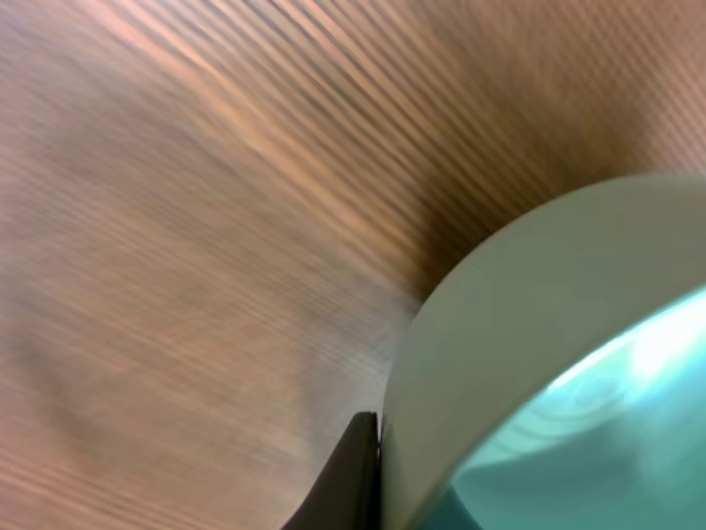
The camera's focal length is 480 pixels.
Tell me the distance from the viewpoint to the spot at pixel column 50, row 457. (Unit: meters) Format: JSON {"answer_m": 0.16}
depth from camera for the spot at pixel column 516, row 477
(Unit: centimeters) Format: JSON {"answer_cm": 12}
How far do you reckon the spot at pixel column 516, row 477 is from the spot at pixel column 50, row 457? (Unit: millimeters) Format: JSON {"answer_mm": 147}
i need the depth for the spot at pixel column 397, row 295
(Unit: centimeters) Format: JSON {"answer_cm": 13}
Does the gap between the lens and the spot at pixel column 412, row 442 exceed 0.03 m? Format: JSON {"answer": true}
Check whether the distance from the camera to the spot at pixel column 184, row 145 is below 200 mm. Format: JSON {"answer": true}
